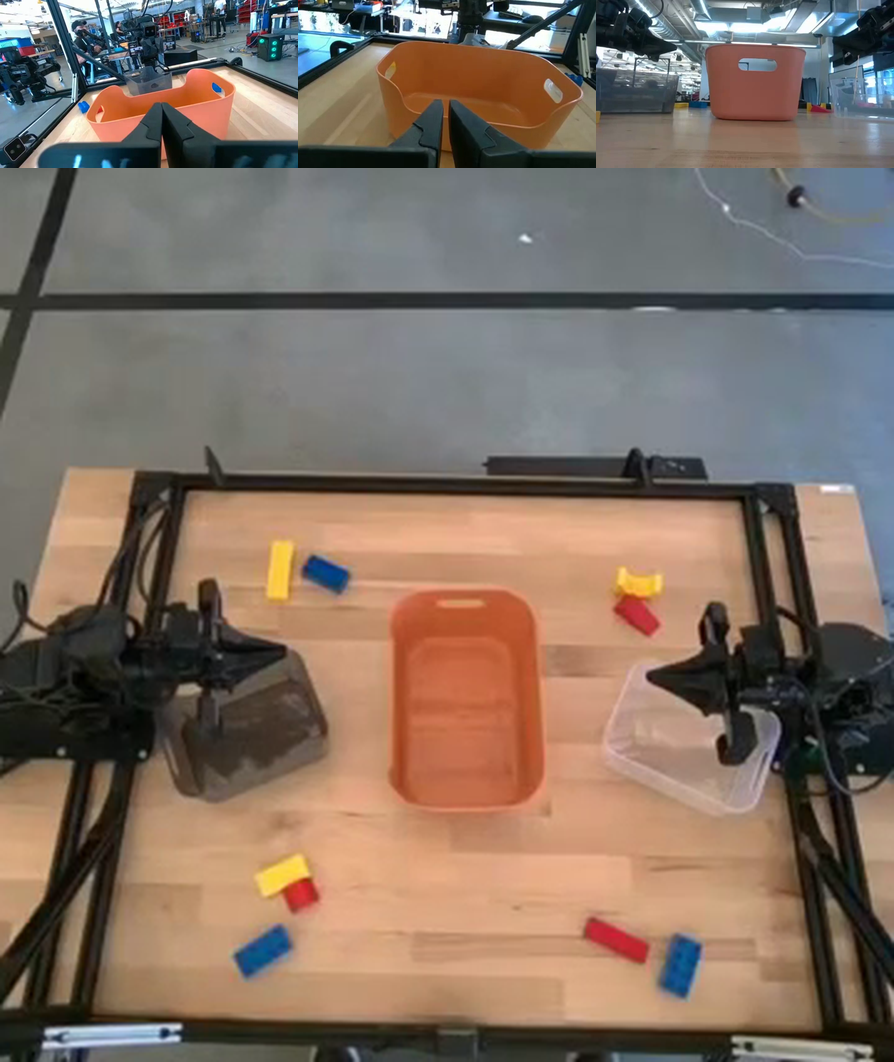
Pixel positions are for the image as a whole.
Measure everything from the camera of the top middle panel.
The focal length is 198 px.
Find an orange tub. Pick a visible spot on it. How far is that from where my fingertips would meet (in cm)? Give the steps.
Where the fingertips would meet: pixel (443, 107), depth: about 11.0 cm
Orange tub: pixel (473, 93), depth: about 42.7 cm
Forward = object depth - fingertip depth = 42.7 - 11.0 = 31.7 cm
Right of the fingertips: about 9.3 cm
Down from the fingertips: about 2.5 cm
Straight-line distance = sqrt(forward^2 + right^2 + down^2) = sqrt(31.7^2 + 9.3^2 + 2.5^2) = 33.1 cm
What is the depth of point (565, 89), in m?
0.289
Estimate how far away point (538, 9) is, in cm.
333.5
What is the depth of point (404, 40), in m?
0.795
